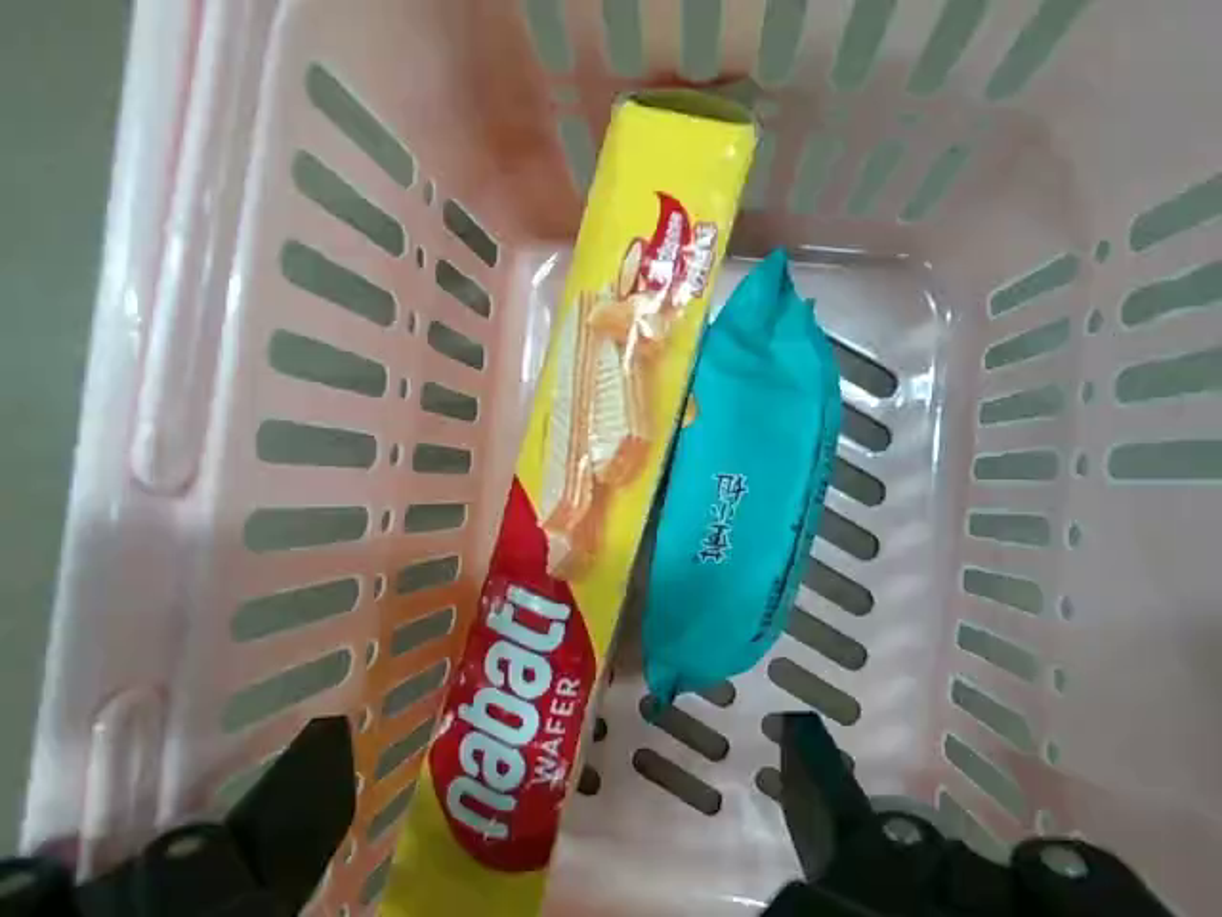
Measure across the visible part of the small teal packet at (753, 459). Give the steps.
True size ≈ 11.4 cm
Endpoints: (696, 691), (796, 291)
Size in the image = √((796 − 696)² + (691 − 291)²) = 412 px
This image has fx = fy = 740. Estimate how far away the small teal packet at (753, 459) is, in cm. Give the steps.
Distance = focal length × true size ÷ size in the image = 740 × 11.4 ÷ 412 = 20.5 cm
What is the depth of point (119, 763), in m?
0.111
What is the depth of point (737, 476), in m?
0.202
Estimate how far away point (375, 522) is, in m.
0.178
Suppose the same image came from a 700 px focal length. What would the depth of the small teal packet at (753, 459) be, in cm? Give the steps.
Distance = focal length × true size ÷ size in the image = 700 × 11.4 ÷ 412 = 19.4 cm
